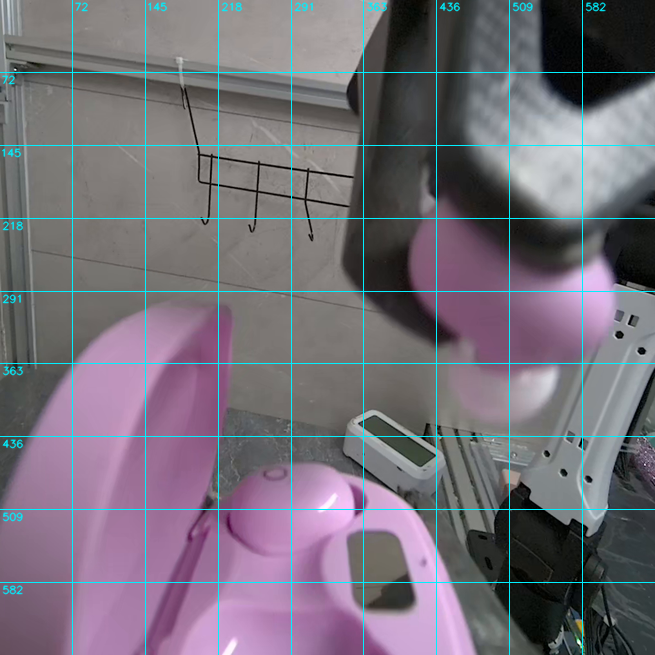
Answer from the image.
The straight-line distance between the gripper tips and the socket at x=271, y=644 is four centimetres.
